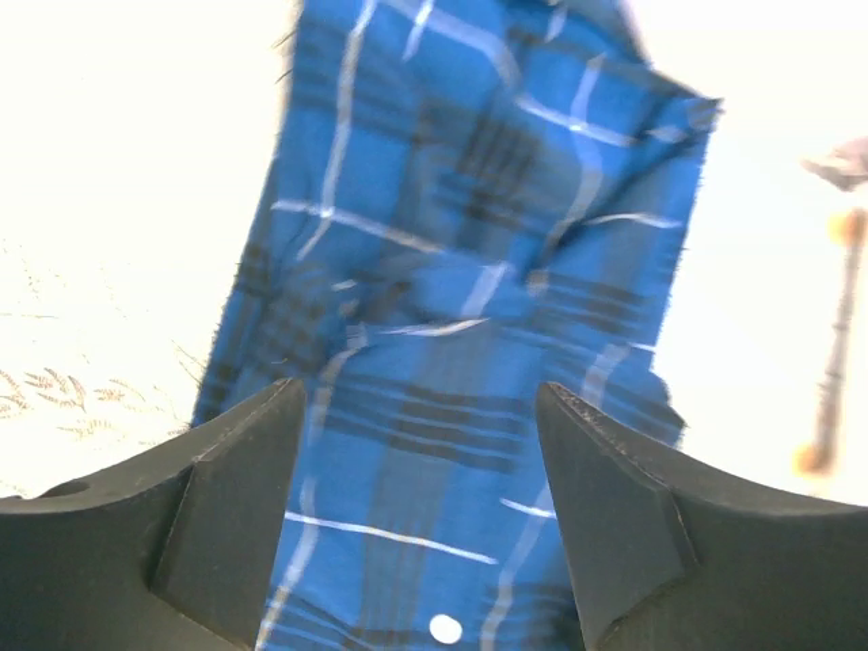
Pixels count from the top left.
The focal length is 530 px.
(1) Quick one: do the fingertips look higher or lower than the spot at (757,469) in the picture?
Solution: Higher.
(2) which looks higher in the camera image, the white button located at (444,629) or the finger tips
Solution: The finger tips.
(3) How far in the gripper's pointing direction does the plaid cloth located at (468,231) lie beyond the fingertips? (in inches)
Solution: 6.1 in.
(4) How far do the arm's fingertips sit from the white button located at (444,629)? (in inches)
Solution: 7.9 in.
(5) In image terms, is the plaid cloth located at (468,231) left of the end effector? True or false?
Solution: False.
